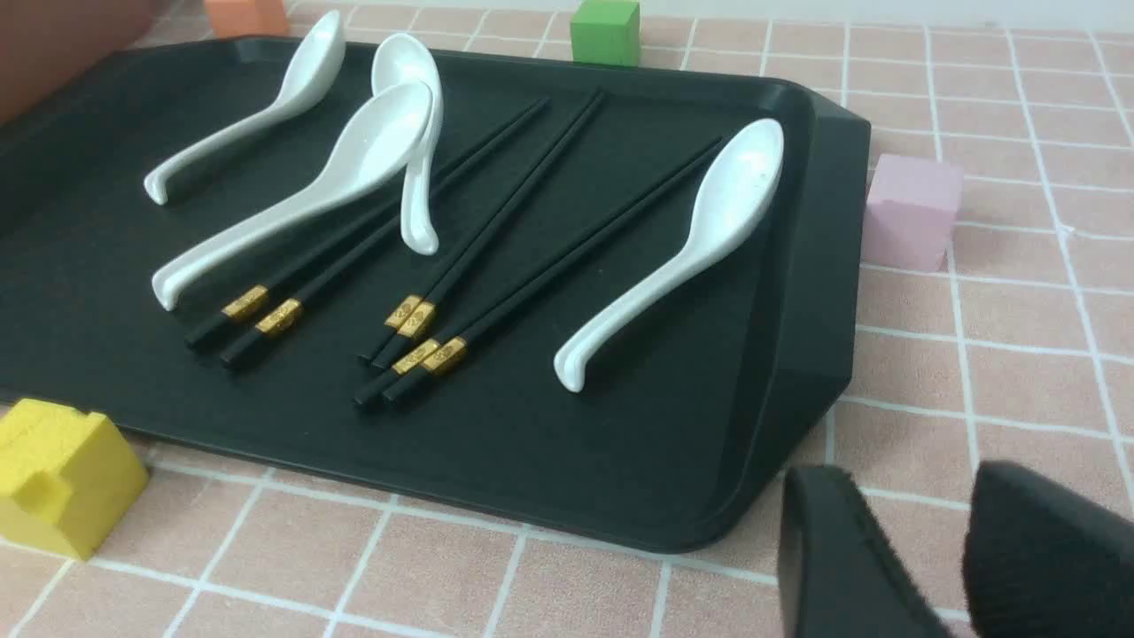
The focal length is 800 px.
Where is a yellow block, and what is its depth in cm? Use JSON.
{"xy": [58, 473], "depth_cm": 24.6}
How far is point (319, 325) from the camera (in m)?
0.333
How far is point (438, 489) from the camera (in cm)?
25.7
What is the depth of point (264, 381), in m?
0.311
